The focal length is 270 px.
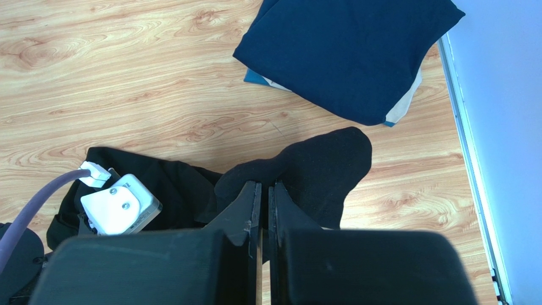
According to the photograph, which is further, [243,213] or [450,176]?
[450,176]

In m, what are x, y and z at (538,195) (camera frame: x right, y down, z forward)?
(0.365, 0.060, 0.365)

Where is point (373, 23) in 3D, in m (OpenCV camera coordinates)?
(0.135, -0.163, 0.345)

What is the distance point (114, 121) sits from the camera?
17.43 inches

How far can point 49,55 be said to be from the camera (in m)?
0.454

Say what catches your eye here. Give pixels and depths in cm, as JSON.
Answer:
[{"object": "folded navy t-shirt", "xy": [350, 51], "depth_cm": 34.8}]

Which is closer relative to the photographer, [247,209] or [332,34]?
[247,209]

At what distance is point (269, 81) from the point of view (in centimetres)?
39.0

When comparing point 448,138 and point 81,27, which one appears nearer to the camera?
point 448,138

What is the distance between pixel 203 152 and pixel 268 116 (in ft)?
0.388

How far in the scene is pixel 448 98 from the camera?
16.80 inches

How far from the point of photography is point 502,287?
0.423 meters

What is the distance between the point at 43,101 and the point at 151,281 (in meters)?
0.559

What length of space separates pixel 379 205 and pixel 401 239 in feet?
1.388

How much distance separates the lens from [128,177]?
0.782 feet

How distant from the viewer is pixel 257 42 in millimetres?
362

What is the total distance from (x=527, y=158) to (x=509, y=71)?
121 millimetres

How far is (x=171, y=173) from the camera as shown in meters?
0.410
